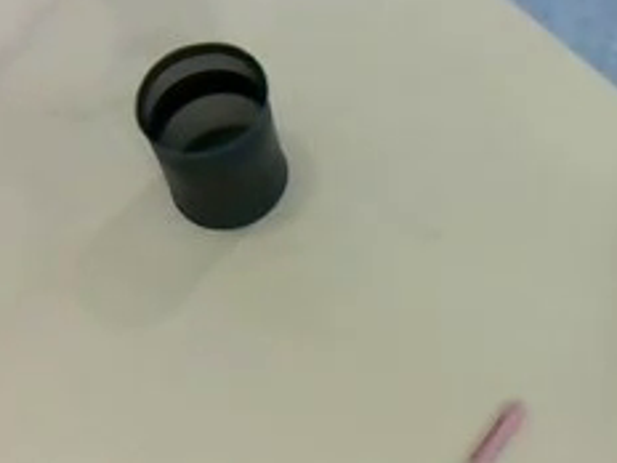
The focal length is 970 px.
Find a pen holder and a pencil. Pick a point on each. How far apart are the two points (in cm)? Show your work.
Pen holder: at (206, 121), depth ≈ 61.2 cm
Pencil: at (506, 427), depth ≈ 56.4 cm
Difference in the image plane ≈ 26.4 cm
Depth difference = 61.2 - 56.4 = 4.8 cm
Distance = sqrt(difference in the image plane^2 + depth difference^2) = sqrt(26.4^2 + 4.8^2) = 26.8 cm
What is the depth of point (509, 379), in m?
0.582
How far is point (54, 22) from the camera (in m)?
0.732
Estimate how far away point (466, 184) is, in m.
0.644
